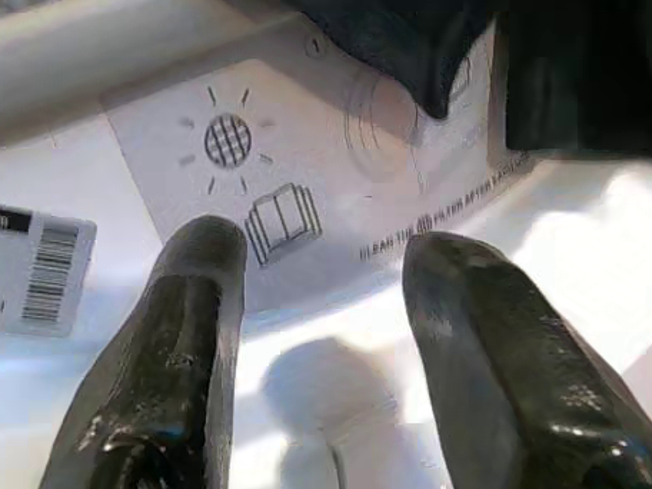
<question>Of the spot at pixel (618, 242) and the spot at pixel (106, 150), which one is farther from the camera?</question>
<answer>The spot at pixel (618, 242)</answer>
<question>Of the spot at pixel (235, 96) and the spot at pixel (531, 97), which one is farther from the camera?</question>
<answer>The spot at pixel (531, 97)</answer>
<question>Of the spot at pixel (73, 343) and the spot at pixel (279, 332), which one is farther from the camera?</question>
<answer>The spot at pixel (279, 332)</answer>
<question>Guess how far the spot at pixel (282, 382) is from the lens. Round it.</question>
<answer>~15 centimeters</answer>
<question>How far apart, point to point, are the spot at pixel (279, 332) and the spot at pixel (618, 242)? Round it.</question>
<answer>~12 centimeters</answer>
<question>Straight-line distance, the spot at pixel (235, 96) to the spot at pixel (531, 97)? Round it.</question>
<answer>~8 centimeters</answer>
